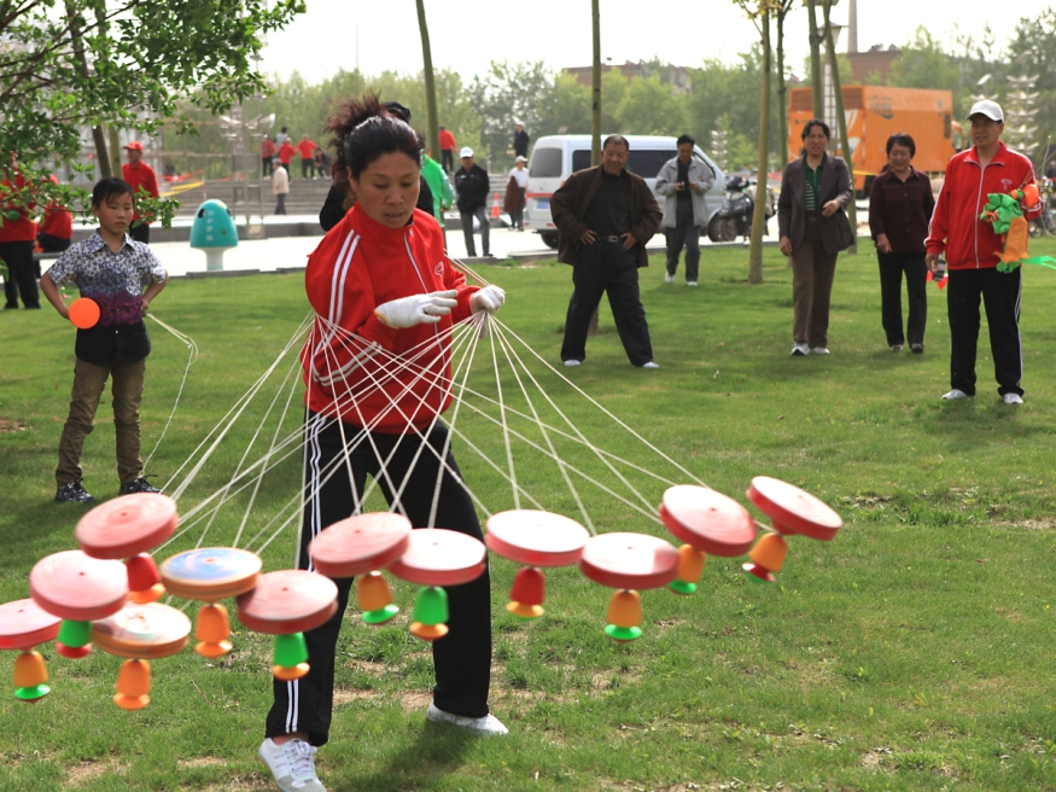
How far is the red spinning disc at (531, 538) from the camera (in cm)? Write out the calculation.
Edges: (487, 521), (589, 538)
Physical size ≈ 20.4 cm
Size in the image = √((589 - 487)² + (538 - 521)²) = 103 px
Focal length ≈ 1260 px
Distance = focal length × physical size / size in the image = 1260 × 20.4 / 103 = 249.6 cm
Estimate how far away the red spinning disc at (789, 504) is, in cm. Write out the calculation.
Edges: (748, 489), (836, 533)
Physical size ≈ 19.2 cm
Size in the image = √((836 - 748)² + (533 - 489)²) = 98 px
Distance = focal length × physical size / size in the image = 1260 × 19.2 / 98 = 246.9 cm
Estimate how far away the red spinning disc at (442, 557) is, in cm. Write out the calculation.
Edges: (389, 565), (481, 574)
Physical size ≈ 18.1 cm
Size in the image = √((481 - 389)² + (574 - 565)²) = 92 px
Distance = focal length × physical size / size in the image = 1260 × 18.1 / 92 = 247.9 cm
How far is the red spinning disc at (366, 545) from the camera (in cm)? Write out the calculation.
Edges: (311, 560), (411, 527)
Physical size ≈ 20.1 cm
Size in the image = √((411 - 311)² + (560 - 527)²) = 105 px
Distance = focal length × physical size / size in the image = 1260 × 20.1 / 105 = 241.2 cm
